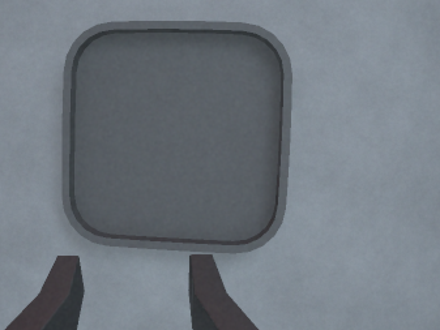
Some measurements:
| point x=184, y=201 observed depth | 0.250 m. |
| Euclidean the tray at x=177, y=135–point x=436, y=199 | 0.180 m. |
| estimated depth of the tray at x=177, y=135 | 0.246 m. |
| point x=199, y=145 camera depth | 0.247 m. |
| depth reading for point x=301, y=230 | 0.256 m. |
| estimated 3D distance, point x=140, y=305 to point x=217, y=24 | 0.185 m. |
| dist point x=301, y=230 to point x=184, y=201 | 0.076 m. |
